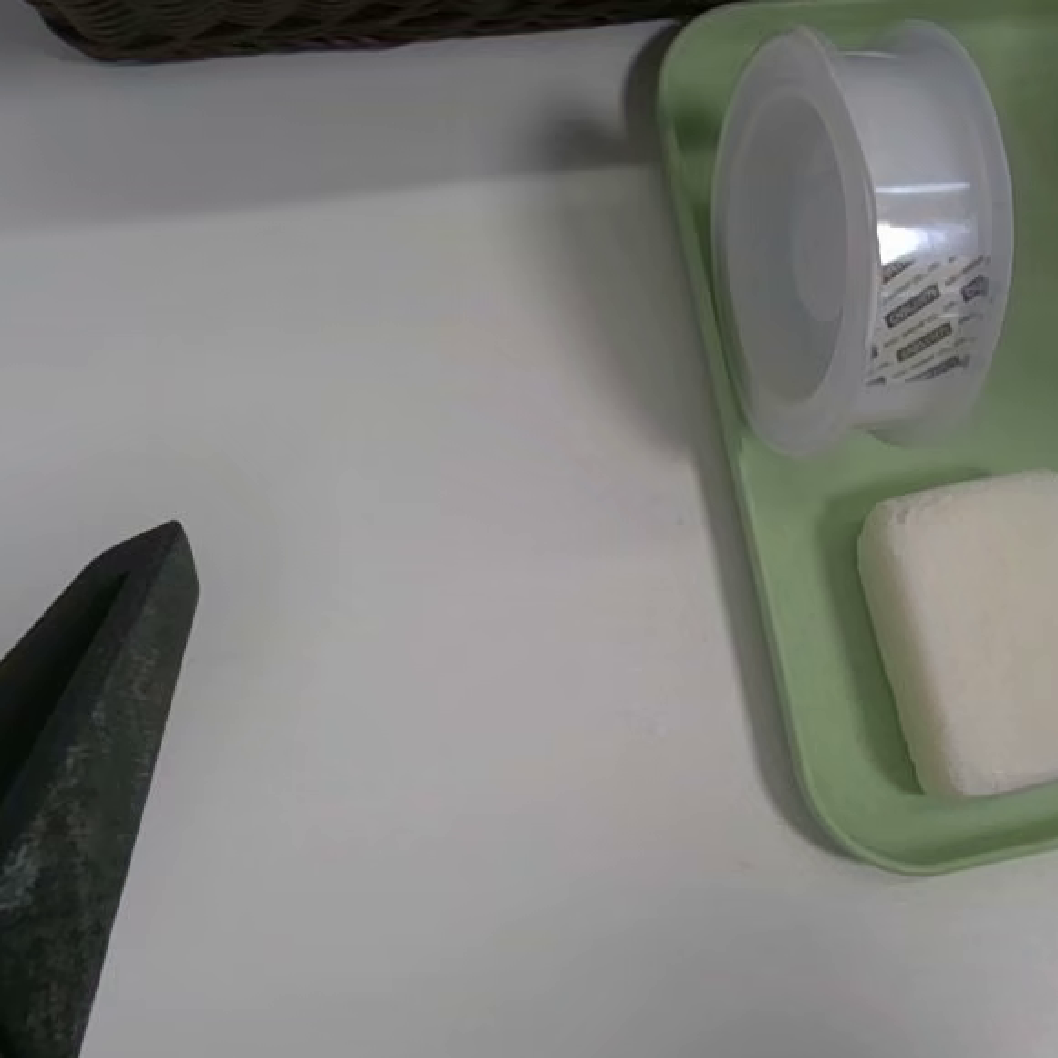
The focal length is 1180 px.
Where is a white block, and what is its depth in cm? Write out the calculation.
Location: (980, 573)
Endpoints: (954, 485), (1037, 782)
Size in pixels = √((1037 − 954)² + (782 − 485)²) = 308 px
Actual size ≈ 8.3 cm
Depth = focal length × actual size ÷ size in pixels = 1180 × 8.3 ÷ 308 = 31.8 cm
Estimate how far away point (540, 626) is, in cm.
33.5
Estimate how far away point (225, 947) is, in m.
0.31
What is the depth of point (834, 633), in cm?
34.3
